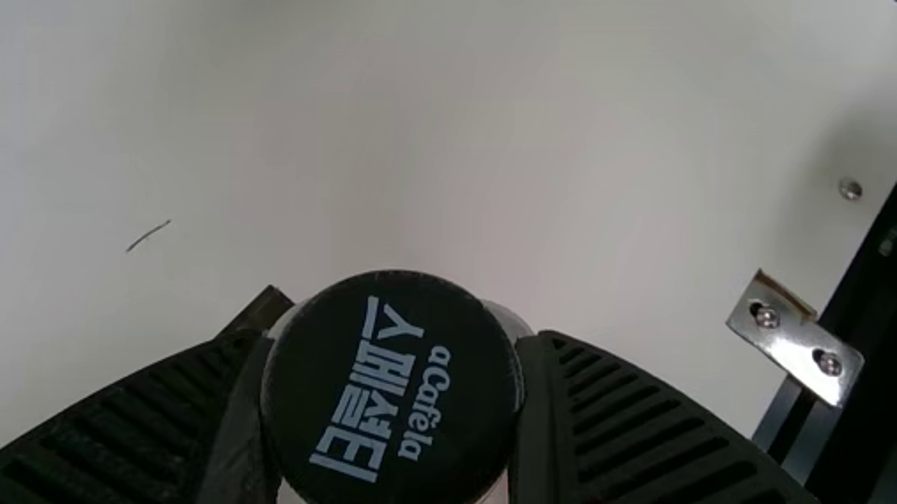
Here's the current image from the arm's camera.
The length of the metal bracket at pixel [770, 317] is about seven centimetres.
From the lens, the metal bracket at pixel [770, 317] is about thirty-five centimetres away.
